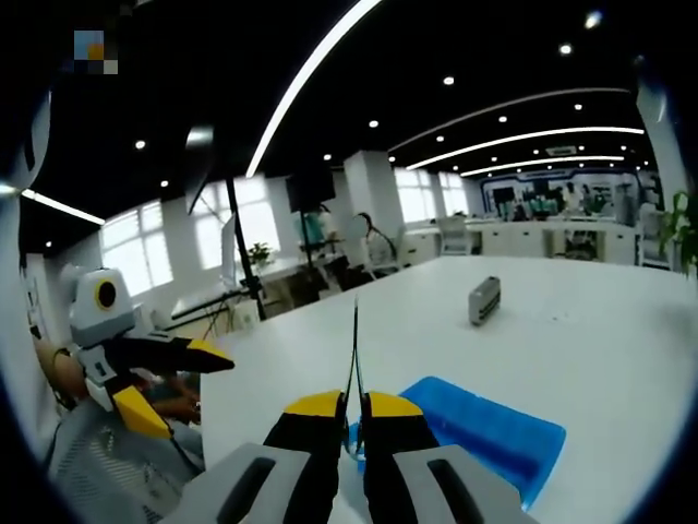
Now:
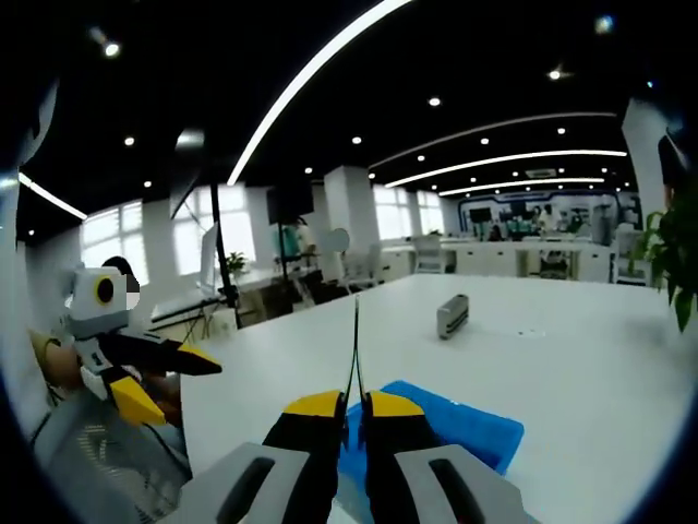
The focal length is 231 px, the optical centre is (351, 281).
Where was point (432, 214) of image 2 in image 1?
[455, 195]
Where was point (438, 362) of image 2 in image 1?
[471, 352]
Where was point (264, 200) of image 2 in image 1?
[284, 189]
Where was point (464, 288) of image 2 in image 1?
[493, 271]
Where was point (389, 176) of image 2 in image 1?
[410, 158]
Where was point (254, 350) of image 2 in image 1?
[277, 343]
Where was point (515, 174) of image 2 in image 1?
[535, 152]
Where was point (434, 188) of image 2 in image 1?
[456, 169]
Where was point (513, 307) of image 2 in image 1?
[545, 290]
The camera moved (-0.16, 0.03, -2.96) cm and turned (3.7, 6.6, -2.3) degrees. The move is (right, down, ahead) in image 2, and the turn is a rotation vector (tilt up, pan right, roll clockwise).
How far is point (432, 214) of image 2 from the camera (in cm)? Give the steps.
In image 1: (455, 195)
Lens distortion: too large to triangulate
Depth by eye ≈ 531.4 cm
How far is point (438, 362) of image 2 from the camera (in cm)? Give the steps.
In image 1: (471, 352)
Lens distortion: too large to triangulate
Depth by eye ≈ 36.5 cm
